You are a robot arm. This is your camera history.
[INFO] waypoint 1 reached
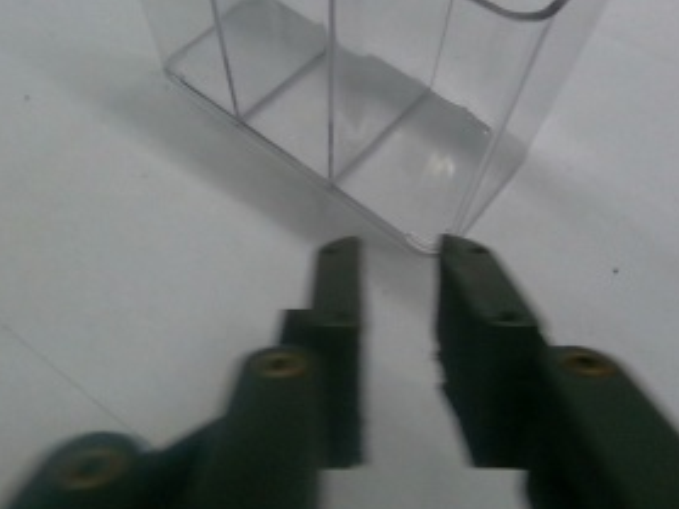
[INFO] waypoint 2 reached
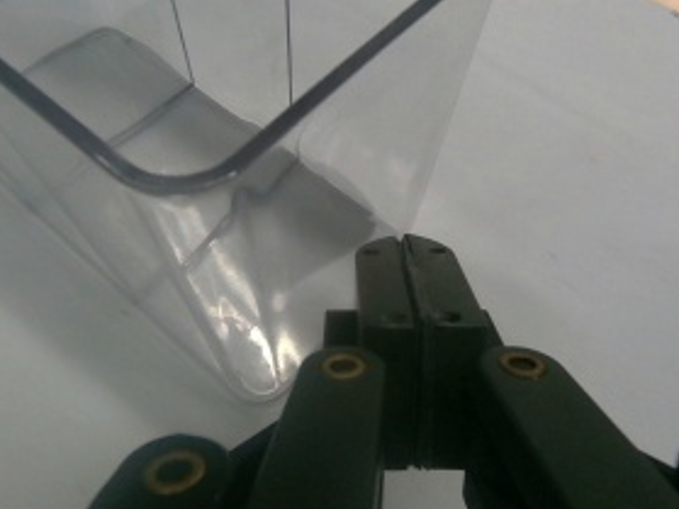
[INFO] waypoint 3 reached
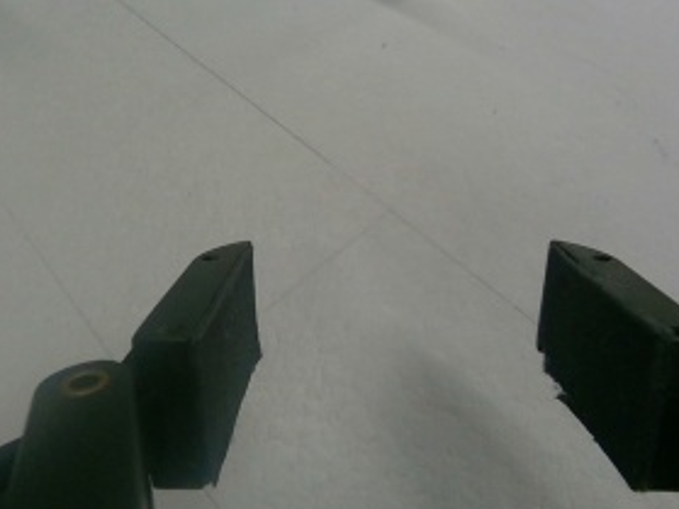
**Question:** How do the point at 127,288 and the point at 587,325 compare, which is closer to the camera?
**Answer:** The point at 587,325

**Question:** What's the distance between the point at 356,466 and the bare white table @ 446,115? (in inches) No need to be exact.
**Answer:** Roughly 5 in

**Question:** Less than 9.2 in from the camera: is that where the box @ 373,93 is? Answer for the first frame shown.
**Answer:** Yes

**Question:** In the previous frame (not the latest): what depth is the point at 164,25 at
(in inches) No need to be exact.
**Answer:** Roughly 7 in

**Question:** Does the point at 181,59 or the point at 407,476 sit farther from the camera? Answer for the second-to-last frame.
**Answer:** The point at 181,59

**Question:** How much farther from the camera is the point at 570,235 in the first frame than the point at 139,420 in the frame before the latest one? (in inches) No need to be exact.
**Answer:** 2 in

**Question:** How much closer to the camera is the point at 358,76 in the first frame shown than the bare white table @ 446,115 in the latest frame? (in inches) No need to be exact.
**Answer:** 2 in

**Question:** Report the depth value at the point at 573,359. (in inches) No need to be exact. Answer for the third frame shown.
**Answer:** Roughly 4 in

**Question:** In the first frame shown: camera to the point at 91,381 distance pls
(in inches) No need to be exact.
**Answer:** Roughly 6 in

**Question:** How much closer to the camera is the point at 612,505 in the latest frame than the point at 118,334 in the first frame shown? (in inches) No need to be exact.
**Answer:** 1 in

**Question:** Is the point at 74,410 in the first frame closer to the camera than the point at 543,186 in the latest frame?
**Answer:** Yes

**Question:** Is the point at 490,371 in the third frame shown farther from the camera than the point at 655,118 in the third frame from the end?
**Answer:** No

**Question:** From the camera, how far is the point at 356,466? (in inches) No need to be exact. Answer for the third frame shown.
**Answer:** Roughly 5 in

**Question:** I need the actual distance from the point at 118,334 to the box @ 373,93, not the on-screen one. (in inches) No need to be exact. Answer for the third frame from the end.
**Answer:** Roughly 4 in

